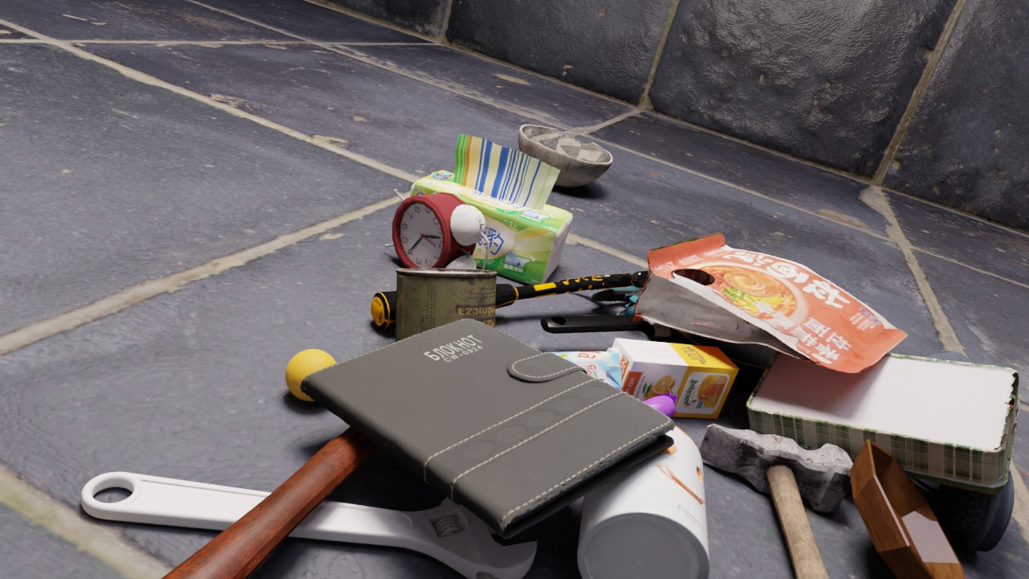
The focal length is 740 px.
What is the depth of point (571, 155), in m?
1.304
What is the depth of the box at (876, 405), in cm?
65.8
